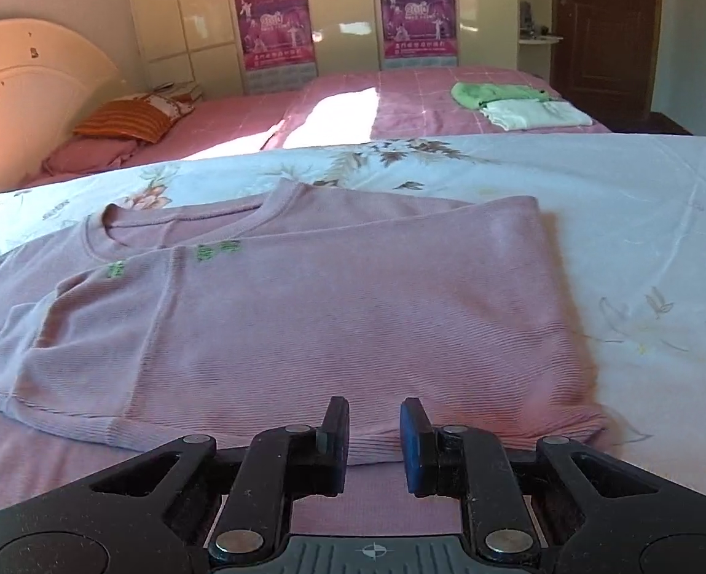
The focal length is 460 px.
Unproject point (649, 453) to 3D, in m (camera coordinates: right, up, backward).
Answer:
(0.124, -0.070, -0.155)

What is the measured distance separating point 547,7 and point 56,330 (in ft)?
9.819

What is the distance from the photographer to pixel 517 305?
0.232 metres

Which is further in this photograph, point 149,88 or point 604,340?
point 149,88

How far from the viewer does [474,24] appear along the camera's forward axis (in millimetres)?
2055

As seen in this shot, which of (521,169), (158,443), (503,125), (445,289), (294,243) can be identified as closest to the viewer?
(158,443)

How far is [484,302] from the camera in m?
0.238

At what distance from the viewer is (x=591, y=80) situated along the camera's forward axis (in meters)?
2.524

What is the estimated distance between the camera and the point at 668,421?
0.163 meters

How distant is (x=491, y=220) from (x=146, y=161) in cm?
142.8

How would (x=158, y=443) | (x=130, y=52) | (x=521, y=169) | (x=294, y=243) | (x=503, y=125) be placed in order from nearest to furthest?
(x=158, y=443) < (x=294, y=243) < (x=521, y=169) < (x=503, y=125) < (x=130, y=52)

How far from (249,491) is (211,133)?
1.661 metres

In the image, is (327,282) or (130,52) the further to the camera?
(130,52)

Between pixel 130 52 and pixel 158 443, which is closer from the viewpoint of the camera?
pixel 158 443

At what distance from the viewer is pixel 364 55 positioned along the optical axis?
2190mm

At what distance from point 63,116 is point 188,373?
188.8 centimetres

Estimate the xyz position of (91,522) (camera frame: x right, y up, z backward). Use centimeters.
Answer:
(-4.1, -3.6, -5.6)

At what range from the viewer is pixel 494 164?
0.363m

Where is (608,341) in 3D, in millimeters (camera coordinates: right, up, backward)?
(128, -27, -206)

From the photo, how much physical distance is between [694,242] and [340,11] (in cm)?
228.1

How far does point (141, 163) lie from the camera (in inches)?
55.43

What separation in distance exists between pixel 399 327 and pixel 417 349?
18 mm

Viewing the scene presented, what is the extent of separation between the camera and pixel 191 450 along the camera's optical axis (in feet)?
0.283
